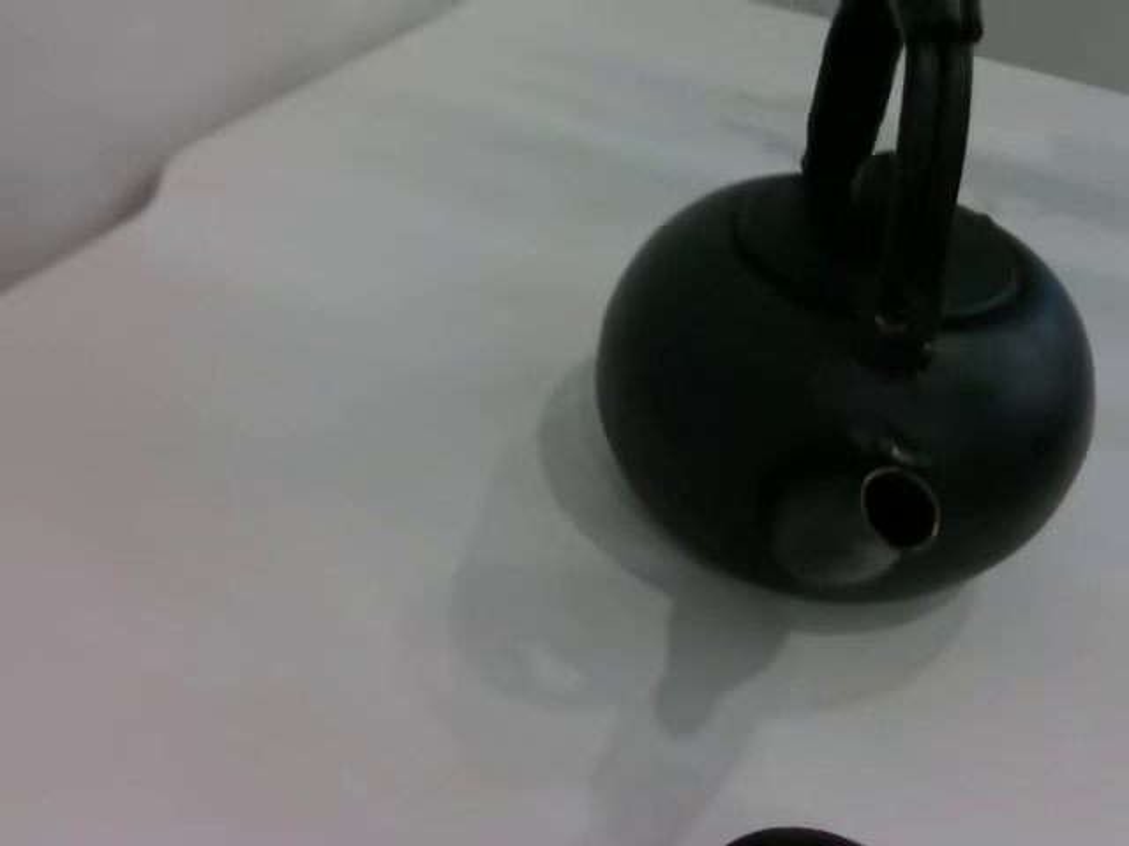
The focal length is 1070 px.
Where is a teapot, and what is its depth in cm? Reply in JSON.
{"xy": [847, 406], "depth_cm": 24.0}
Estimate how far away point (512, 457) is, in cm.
32.9
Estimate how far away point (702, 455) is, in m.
0.260
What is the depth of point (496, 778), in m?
0.245
